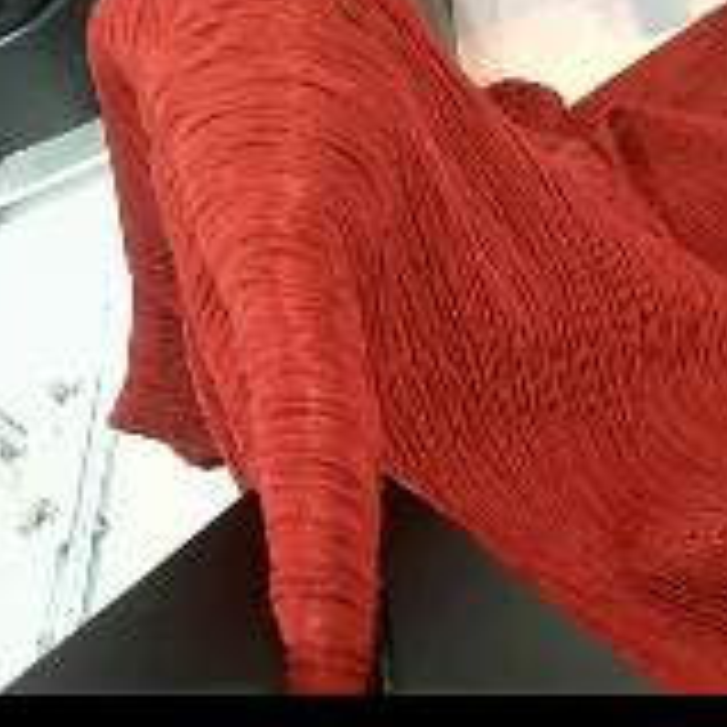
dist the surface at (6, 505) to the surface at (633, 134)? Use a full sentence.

The Euclidean distance from the surface at (6, 505) to the surface at (633, 134) measures 333 millimeters.

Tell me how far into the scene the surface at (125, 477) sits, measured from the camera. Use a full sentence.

The range from the camera to the surface at (125, 477) is 479 millimeters.

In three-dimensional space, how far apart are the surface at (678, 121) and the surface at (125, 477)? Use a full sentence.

A straight line from the surface at (678, 121) to the surface at (125, 477) would be 287 millimeters long.

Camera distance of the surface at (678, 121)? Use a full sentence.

From where the picture was taken, the surface at (678, 121) is about 437 millimeters away.

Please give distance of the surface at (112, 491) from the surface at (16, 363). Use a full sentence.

The real-world distance between the surface at (112, 491) and the surface at (16, 363) is approximately 131 millimeters.

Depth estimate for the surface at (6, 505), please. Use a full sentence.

Measured from the camera, the surface at (6, 505) is 498 millimeters away.

